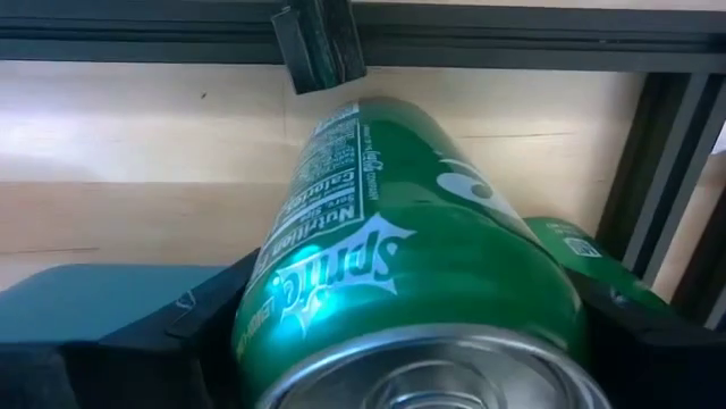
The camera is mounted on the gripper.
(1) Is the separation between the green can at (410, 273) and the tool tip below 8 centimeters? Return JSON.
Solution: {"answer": true}
